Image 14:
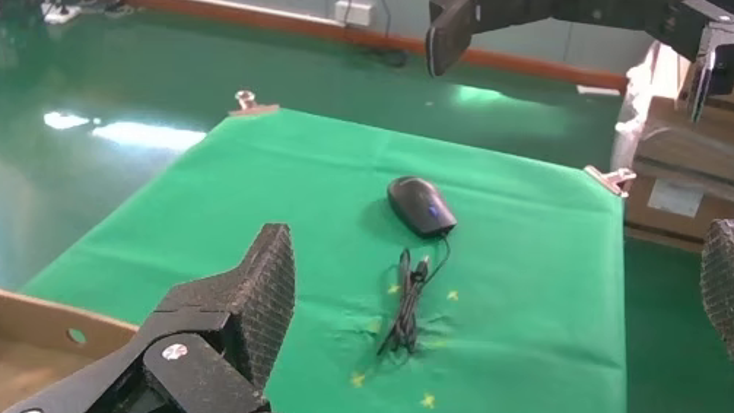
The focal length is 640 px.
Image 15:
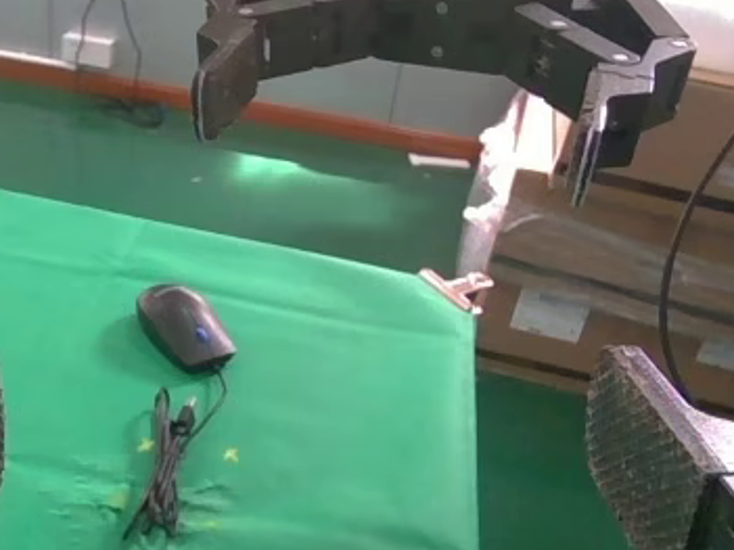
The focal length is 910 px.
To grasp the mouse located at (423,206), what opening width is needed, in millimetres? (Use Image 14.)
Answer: 59
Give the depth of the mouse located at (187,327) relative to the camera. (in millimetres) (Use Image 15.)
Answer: 761
